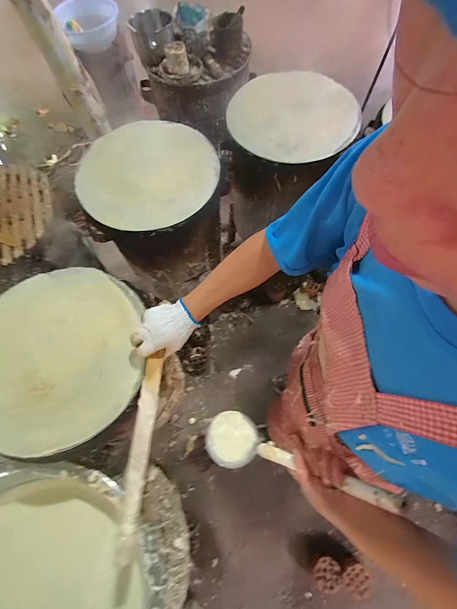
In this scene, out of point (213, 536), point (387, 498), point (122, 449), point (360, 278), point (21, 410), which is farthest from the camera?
point (213, 536)

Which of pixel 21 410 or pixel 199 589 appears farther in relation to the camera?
pixel 199 589

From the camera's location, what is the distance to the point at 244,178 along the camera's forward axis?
1004 millimetres

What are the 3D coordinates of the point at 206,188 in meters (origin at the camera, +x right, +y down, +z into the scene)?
(-0.060, -0.315, 0.806)

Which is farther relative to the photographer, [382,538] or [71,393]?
[71,393]

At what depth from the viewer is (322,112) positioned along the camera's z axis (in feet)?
2.874

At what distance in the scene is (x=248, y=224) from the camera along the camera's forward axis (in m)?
1.178

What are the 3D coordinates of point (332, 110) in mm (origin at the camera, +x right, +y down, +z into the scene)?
(305, -571, 870)

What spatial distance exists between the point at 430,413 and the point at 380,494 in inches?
8.11

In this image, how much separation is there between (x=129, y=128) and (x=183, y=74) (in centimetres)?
26.2

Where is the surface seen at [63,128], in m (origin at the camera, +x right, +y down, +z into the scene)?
(-1.194, -1.274, 2.142)

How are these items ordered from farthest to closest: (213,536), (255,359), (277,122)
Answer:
(255,359) > (213,536) > (277,122)

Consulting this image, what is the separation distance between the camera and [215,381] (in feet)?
4.523

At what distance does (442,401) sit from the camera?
20.7 cm

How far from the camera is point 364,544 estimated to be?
352 millimetres

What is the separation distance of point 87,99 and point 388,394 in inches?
85.86

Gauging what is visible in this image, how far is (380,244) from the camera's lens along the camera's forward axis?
0.125 meters

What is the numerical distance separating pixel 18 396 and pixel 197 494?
0.899m

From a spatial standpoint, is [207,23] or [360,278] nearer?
[360,278]

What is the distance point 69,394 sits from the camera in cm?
58.7

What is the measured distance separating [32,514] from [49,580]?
0.143m

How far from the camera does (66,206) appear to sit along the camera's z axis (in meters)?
1.602

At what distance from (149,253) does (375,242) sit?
81.9 cm
